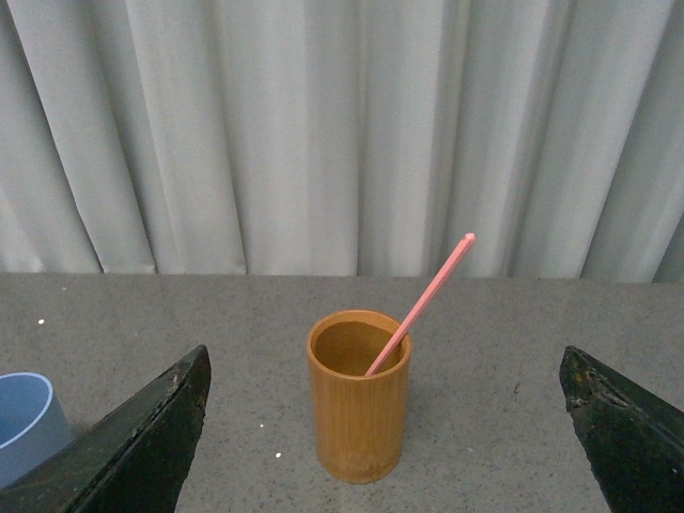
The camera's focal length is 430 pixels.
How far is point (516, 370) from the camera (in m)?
0.479
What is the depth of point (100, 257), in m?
0.634
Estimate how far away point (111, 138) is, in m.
0.551
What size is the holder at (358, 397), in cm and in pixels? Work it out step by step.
Physical span ≈ 14.7 cm
Opposite edges: (359, 310), (359, 483)
Span in the image = 483 - 310 = 173 px
